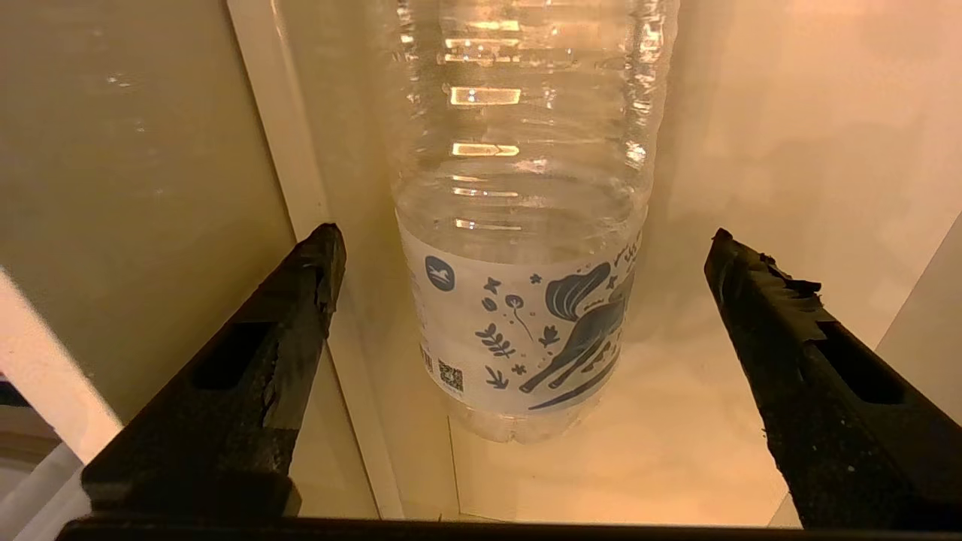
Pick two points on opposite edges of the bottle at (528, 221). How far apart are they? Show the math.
Physical size ≈ 6.5 cm
Opposite edges: (397, 221), (644, 221)
Size in pixels = 644 - 397 = 247 px
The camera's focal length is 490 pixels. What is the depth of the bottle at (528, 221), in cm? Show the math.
Depth = focal length × physical size / size in pixels = 490 × 6.5 / 247 = 12.9 cm
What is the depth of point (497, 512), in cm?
31.0
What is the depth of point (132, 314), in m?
0.085
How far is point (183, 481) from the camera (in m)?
0.058
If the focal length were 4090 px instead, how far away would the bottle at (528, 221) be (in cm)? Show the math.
Depth = focal length × physical size / size in pixels = 4090 × 6.5 / 247 = 107.6 cm
